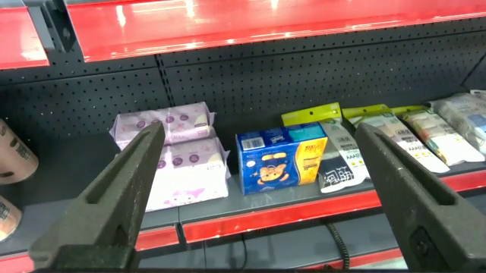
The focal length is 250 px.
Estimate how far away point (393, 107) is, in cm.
72.0
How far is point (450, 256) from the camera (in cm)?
7.1
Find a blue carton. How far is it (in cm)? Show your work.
Pixel: (281, 158)
Endpoints: (239, 164), (324, 151)
Apparent size = √((324 - 239)² + (164 - 151)²) = 86 px
Actual size ≈ 16.5 cm
Depth = focal length × actual size / apparent size = 250 × 16.5 / 86 = 48.0 cm
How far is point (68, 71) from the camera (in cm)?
56.2
